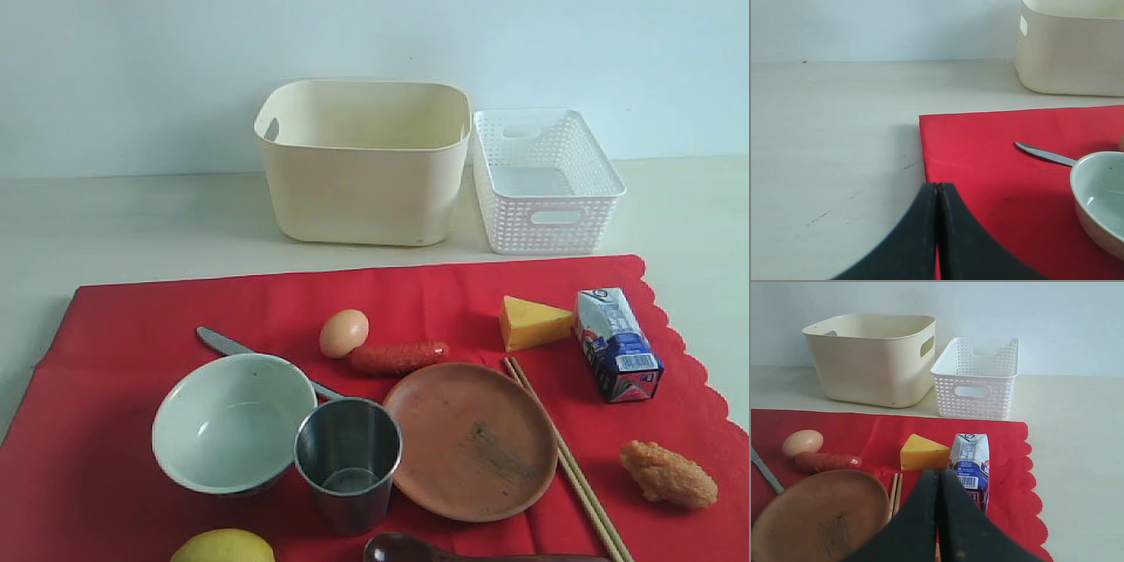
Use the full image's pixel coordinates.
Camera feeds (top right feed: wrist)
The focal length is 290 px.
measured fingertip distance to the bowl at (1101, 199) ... 26 centimetres
